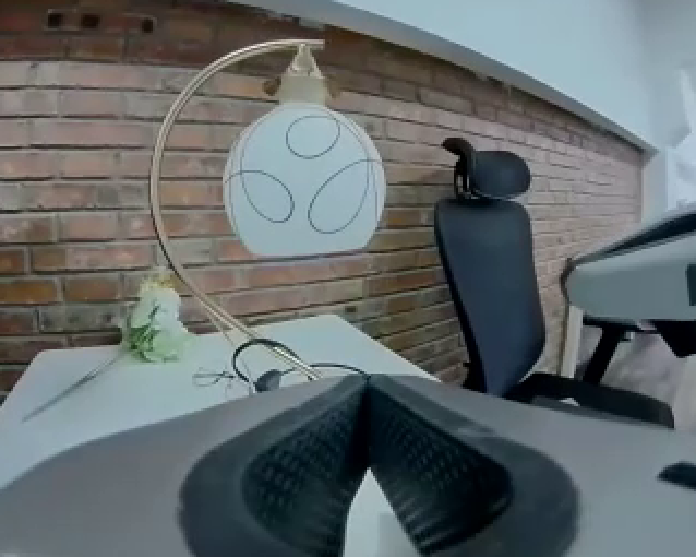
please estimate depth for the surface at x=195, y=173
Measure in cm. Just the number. 62
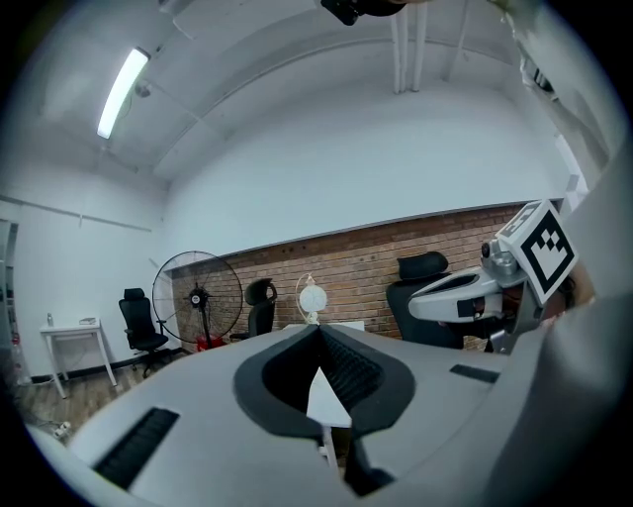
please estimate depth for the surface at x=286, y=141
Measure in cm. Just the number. 125
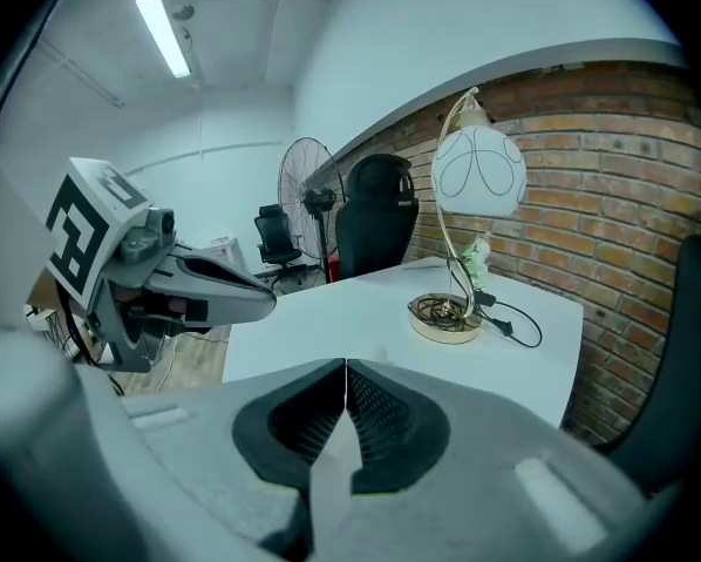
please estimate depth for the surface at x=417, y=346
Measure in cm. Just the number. 31
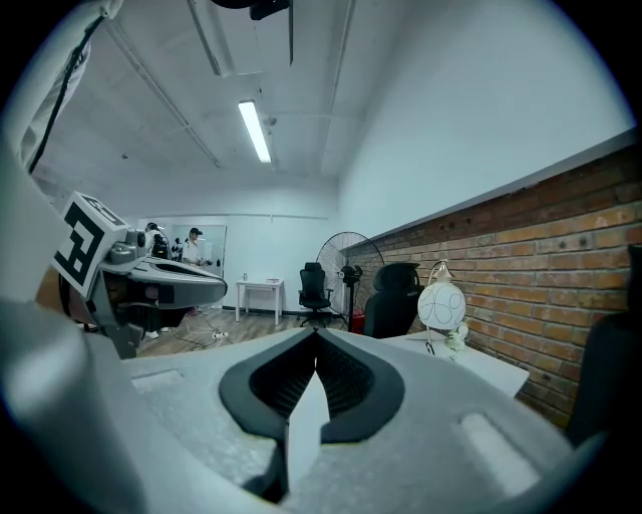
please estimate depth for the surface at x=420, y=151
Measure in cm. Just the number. 77
